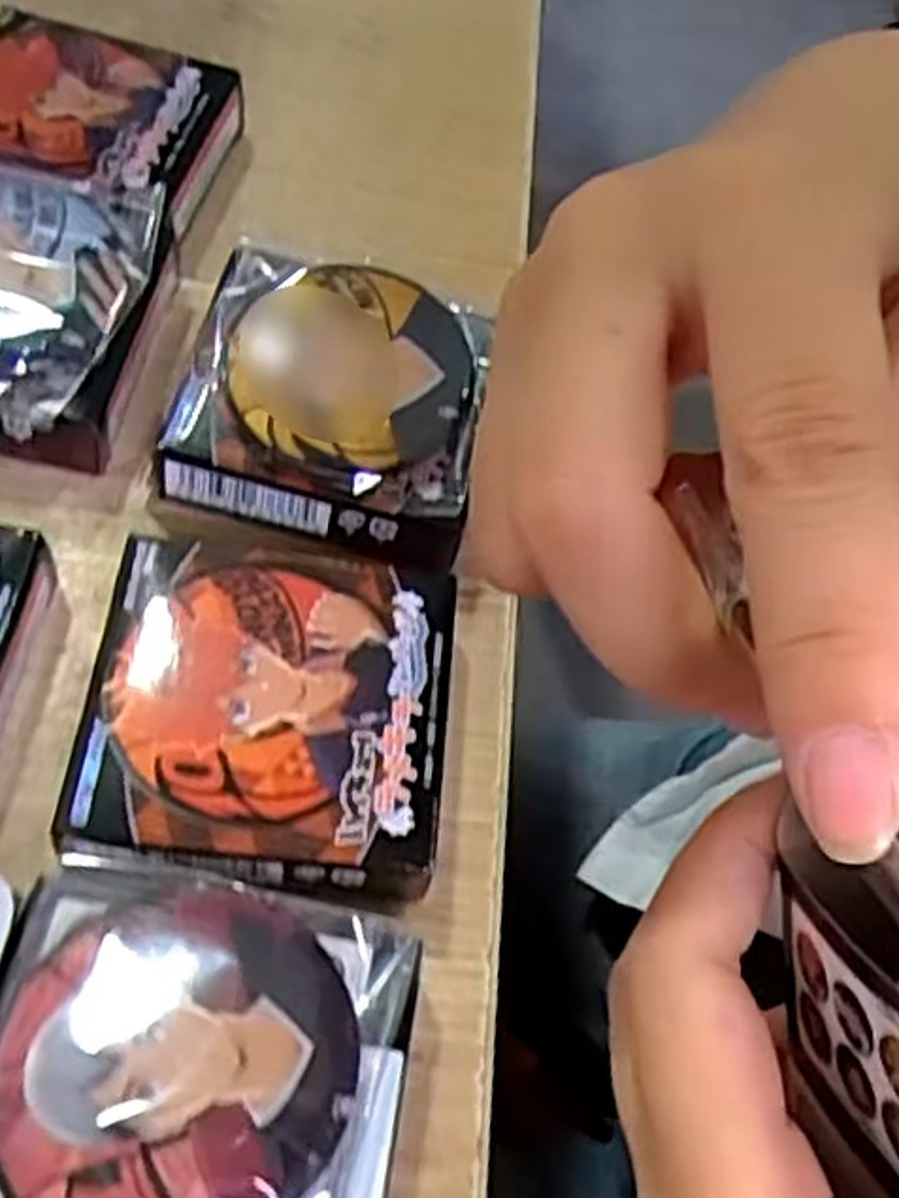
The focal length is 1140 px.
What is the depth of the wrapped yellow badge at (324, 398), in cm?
26.5
